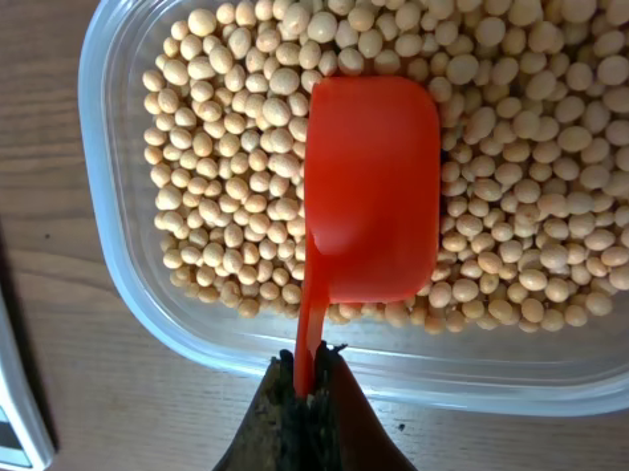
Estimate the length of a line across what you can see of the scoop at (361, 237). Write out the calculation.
Real span ≈ 3.2 cm
Endpoints: (306, 235), (437, 241)
Apparent span = √((437 - 306)² + (241 - 235)²) = 131 px
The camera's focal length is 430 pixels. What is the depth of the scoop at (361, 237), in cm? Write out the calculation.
Distance from the camera = focal length × real span / apparent span = 430 × 3.2 / 131 = 10.5 cm
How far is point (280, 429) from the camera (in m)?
0.068
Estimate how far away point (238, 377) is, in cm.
22.1
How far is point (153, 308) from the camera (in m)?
0.131
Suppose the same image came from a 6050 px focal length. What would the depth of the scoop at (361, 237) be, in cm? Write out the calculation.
Distance from the camera = focal length × real span / apparent span = 6050 × 3.2 / 131 = 147.8 cm
